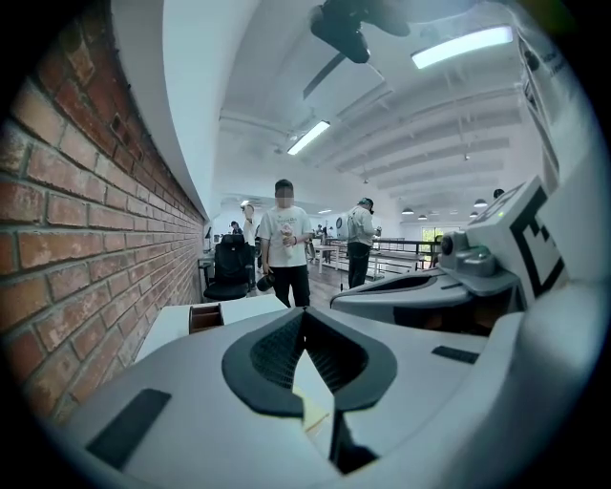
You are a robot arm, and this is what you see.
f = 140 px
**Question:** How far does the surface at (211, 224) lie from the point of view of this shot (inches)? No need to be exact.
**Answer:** roughly 103 inches

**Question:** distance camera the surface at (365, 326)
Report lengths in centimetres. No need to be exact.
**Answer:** roughly 7 centimetres

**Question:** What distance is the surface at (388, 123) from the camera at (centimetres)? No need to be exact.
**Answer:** roughly 223 centimetres

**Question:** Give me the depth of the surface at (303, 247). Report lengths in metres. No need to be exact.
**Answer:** roughly 1.39 metres

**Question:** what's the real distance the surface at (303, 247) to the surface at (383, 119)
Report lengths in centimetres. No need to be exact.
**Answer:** roughly 310 centimetres

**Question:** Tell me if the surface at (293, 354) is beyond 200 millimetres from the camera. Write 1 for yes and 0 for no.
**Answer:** 0

